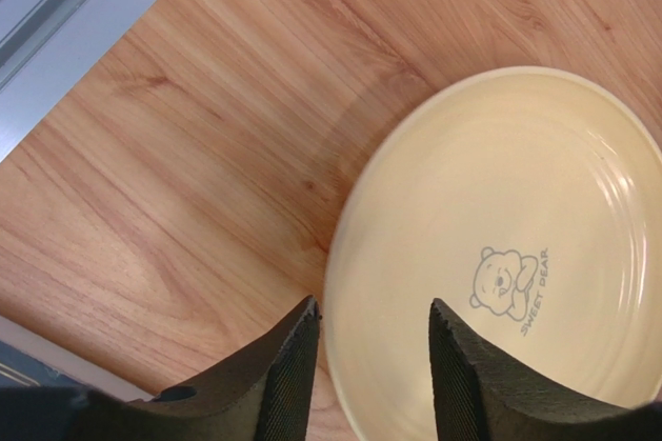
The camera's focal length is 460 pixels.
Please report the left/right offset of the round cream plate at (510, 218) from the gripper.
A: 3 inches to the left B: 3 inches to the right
B
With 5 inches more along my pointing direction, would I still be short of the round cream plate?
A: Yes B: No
B
